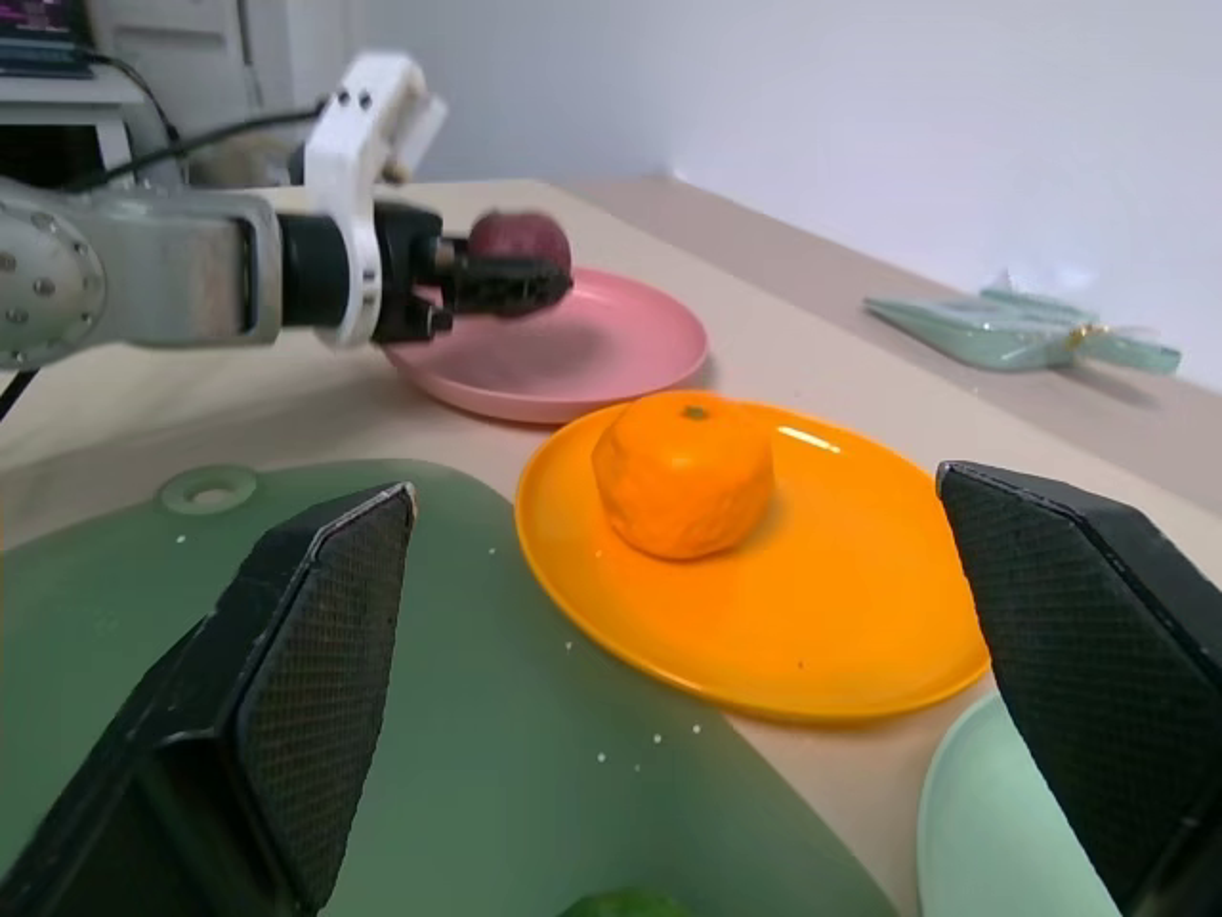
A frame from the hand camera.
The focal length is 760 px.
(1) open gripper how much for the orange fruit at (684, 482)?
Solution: The orange fruit at (684, 482): about 6.6 cm.
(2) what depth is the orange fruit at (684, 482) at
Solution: Depth: 27.2 cm.
